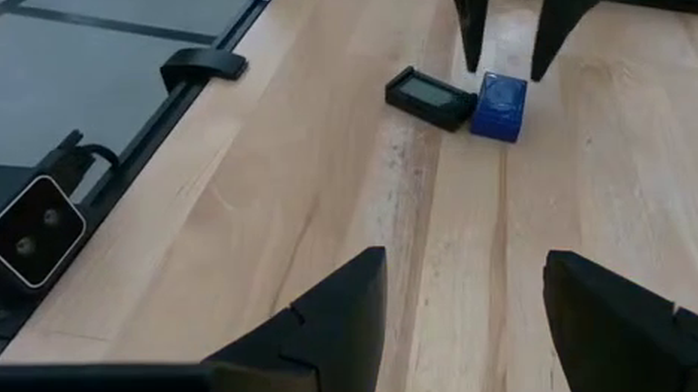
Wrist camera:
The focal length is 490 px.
Lateral offset direction of the blue block seen at [500, 106] relative to the TCP: left or right?
right
How far is the clock seen at [430, 94] from the end effector fingertips? Measure in m.
0.268
What is the forward (approach-axis) distance from the jaw tips to the blue block seen at [500, 106]? Measure in m.
0.252
